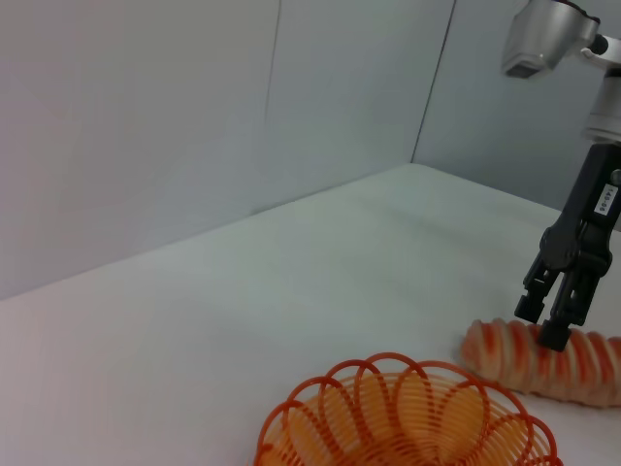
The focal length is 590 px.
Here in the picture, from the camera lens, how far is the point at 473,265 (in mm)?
619

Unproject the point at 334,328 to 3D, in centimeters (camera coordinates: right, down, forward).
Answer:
(2.4, 7.3, 46.5)

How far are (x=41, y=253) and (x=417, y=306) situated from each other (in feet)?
1.009

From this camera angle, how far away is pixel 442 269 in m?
0.597

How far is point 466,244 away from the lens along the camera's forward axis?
668 millimetres

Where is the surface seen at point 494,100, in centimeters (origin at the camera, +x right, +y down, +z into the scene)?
(28.2, -20.1, 88.2)

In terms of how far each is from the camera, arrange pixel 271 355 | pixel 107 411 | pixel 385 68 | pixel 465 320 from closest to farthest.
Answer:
pixel 107 411
pixel 271 355
pixel 465 320
pixel 385 68

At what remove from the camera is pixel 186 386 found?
0.377m

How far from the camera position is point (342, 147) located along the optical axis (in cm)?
73.6

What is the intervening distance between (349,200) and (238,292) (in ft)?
0.924

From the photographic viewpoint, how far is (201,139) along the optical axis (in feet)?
1.717

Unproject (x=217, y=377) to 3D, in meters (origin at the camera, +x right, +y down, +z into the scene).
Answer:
(-0.057, 0.093, 0.390)

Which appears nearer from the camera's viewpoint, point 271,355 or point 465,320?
point 271,355

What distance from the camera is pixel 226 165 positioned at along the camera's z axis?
0.566m

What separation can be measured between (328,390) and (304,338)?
0.398 feet

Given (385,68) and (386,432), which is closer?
(386,432)

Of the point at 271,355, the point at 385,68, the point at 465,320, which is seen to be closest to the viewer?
the point at 271,355

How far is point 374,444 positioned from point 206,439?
0.096 meters

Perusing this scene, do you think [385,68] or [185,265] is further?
[385,68]

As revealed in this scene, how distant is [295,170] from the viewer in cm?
67.0

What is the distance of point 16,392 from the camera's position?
0.348 metres

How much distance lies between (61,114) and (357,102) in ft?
1.322

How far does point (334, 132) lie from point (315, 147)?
38 millimetres
